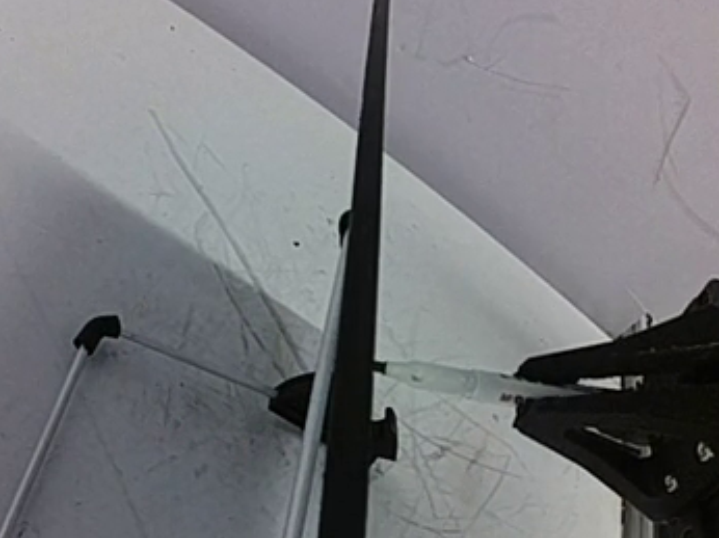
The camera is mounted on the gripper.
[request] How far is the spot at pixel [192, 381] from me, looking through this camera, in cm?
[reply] 34.5cm.
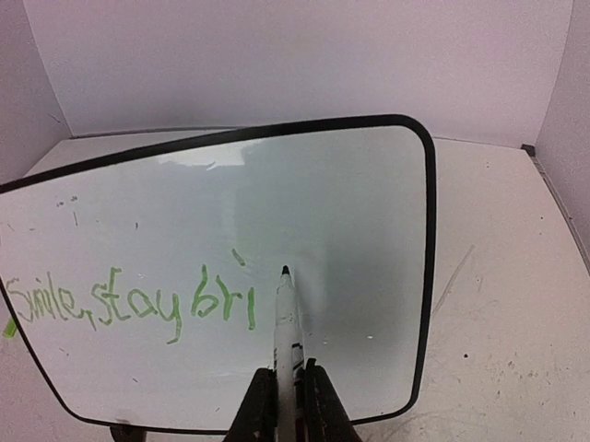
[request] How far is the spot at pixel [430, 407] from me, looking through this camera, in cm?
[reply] 21.7cm.
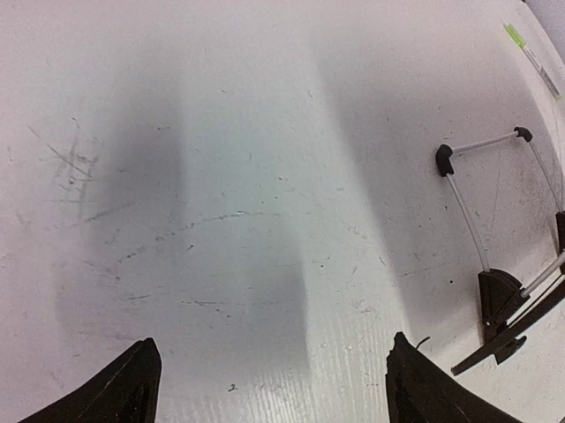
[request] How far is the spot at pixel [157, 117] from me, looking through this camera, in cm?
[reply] 17.1cm.
